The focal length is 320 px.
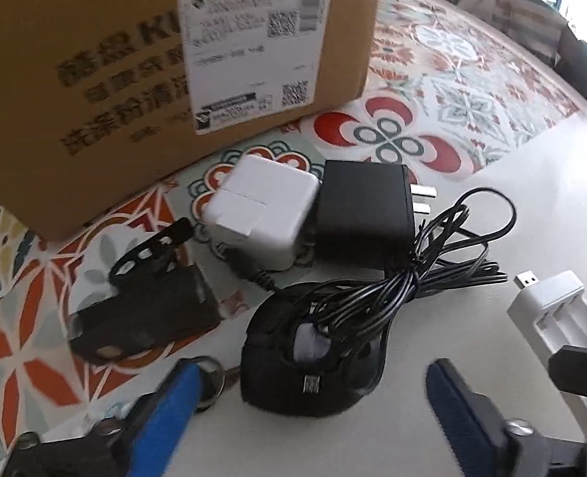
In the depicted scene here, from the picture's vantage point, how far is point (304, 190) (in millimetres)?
144

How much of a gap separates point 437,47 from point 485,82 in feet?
0.216

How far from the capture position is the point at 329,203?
0.137 m

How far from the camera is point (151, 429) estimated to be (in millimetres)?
68

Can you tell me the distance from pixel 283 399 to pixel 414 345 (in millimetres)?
68

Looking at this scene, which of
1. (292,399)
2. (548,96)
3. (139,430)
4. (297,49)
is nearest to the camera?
(139,430)

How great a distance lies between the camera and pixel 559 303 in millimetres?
107

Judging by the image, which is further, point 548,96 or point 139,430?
point 548,96

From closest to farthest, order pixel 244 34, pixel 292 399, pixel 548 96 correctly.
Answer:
pixel 292 399 < pixel 244 34 < pixel 548 96

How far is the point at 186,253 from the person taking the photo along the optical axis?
161 mm

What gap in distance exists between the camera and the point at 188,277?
126mm

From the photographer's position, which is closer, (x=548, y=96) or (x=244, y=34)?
(x=244, y=34)

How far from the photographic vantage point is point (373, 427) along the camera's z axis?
0.118 meters

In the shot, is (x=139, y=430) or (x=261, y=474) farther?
(x=261, y=474)

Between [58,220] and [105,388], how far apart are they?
0.314ft

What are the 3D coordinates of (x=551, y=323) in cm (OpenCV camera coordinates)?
(11.4, 3.4, 10.5)

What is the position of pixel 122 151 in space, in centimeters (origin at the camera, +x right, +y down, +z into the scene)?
(-8.9, -4.7, 14.7)

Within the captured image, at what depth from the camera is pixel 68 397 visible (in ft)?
0.409

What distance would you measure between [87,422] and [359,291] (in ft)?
0.488

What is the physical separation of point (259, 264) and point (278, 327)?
39mm

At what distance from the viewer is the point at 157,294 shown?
0.403 ft

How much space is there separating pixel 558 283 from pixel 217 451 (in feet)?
0.573

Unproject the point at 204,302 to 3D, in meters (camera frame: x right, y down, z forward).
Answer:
(-0.036, 0.025, 0.123)
